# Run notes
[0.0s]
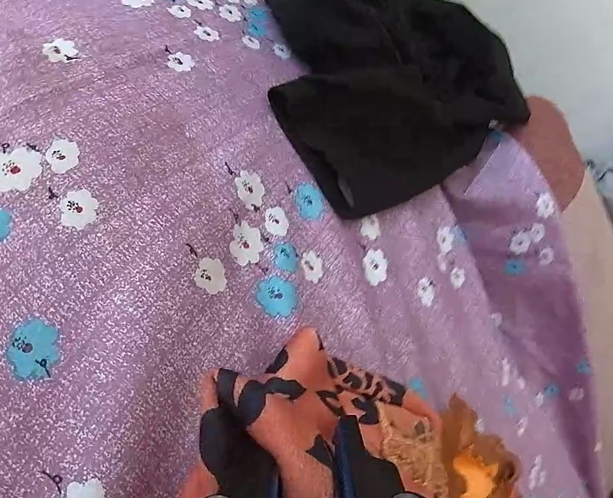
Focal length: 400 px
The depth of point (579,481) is 46.1 cm.
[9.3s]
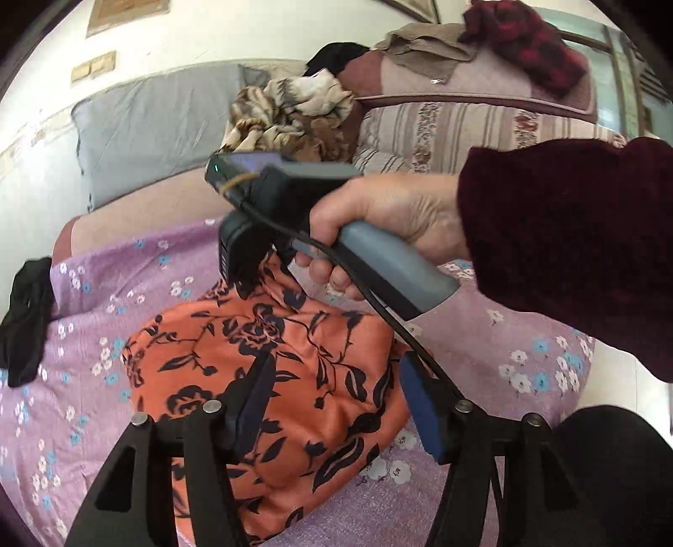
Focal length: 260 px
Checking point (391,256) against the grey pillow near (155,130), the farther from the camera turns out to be the grey pillow near (155,130).
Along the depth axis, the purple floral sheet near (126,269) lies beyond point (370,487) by 28.7 cm.
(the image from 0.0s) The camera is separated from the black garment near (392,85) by 28.4 cm.
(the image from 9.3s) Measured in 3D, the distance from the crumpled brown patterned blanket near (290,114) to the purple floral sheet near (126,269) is 62.5 cm.
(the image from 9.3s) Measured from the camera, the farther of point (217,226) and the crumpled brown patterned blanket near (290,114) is the crumpled brown patterned blanket near (290,114).
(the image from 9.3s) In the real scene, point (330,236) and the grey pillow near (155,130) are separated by 72.1 cm, point to point.
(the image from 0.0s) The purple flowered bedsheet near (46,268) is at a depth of 12.5 cm.
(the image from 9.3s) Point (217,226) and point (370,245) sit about 48.6 cm from each other.
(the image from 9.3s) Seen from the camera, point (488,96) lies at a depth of 39.0 cm.
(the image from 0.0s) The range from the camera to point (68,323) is 12.3 cm.
